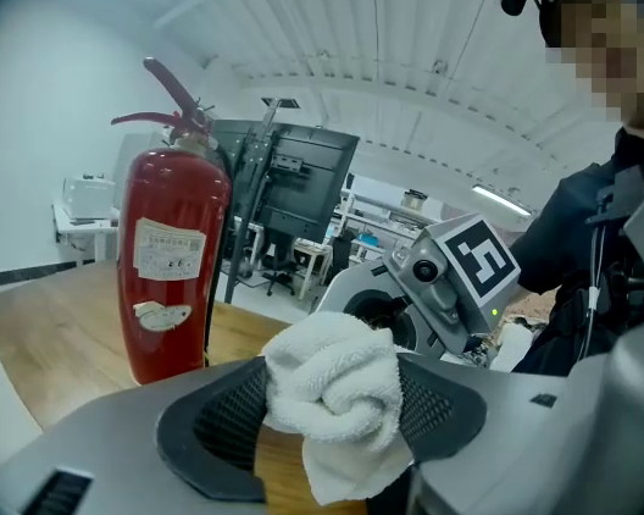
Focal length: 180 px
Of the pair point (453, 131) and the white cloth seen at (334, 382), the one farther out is point (453, 131).
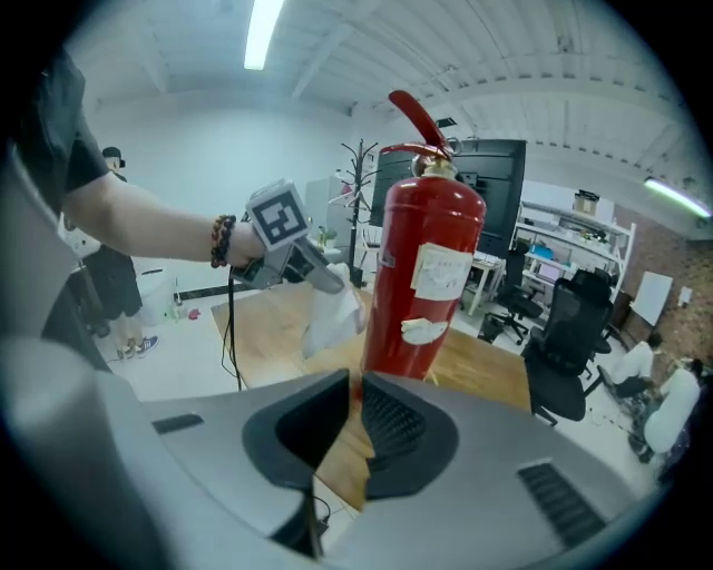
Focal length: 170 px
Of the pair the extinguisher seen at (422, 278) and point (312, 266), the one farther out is point (312, 266).
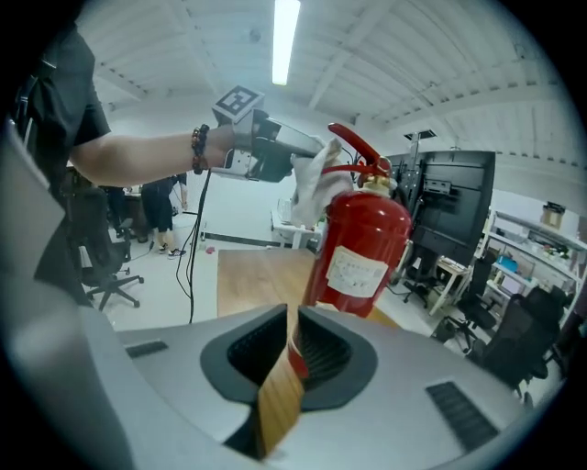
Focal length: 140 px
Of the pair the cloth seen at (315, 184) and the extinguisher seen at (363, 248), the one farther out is the cloth.
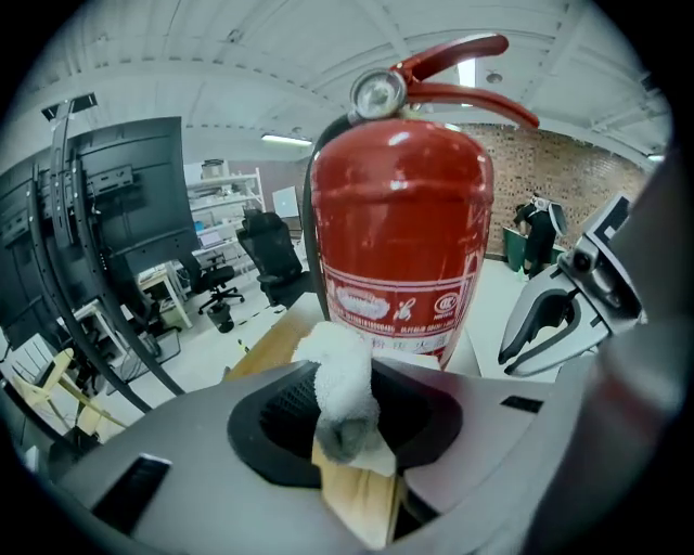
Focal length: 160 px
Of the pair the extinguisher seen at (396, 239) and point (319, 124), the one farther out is point (319, 124).
